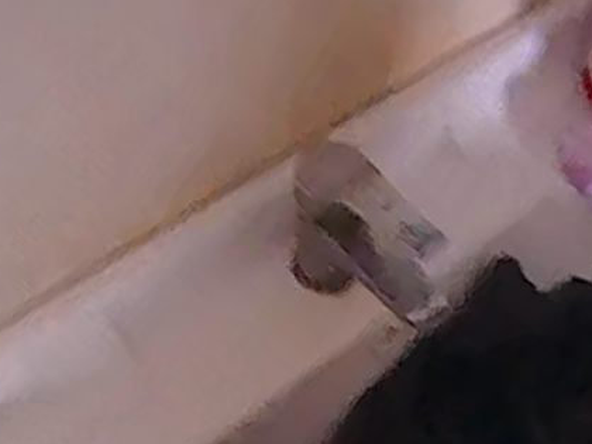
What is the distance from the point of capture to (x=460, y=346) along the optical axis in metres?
0.627

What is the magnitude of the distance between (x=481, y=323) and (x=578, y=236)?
4.80 inches

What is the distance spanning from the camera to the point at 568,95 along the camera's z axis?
0.721 metres

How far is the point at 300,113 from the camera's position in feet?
2.173

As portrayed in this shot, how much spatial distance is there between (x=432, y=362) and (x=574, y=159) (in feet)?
0.650

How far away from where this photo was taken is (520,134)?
2.257 feet

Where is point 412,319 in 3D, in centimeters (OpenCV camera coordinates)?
(7.2, 6.0, 52.2)

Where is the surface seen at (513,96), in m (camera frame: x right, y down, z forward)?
(0.180, -0.102, 0.713)

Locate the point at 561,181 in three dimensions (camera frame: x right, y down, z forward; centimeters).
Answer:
(21.0, -3.2, 67.5)

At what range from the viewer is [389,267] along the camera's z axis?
536mm

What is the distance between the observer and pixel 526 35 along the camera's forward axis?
0.725 metres

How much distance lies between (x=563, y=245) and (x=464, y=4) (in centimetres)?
20.9

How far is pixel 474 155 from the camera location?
2.260 ft

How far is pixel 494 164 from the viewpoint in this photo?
27.04 inches

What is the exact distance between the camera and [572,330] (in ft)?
2.006
